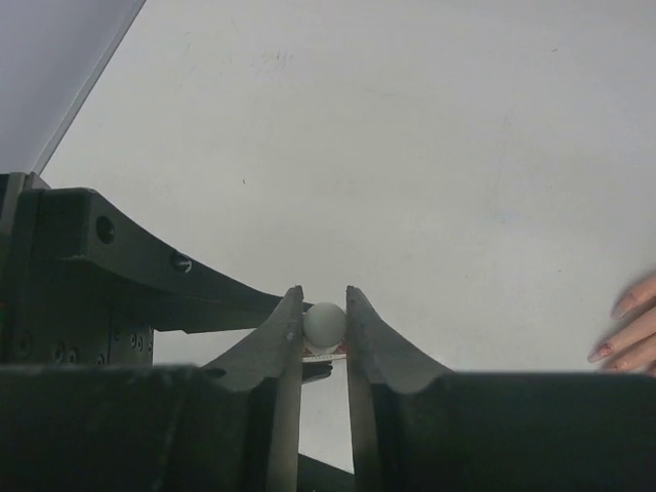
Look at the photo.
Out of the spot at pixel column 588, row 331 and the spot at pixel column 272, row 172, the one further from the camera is the spot at pixel column 272, row 172.
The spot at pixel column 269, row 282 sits 462 mm from the camera.
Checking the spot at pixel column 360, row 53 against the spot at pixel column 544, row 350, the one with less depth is the spot at pixel column 544, row 350.
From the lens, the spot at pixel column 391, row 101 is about 525 mm away.
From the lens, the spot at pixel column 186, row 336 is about 451 mm away.
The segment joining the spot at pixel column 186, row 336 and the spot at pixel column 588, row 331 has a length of 430 mm.
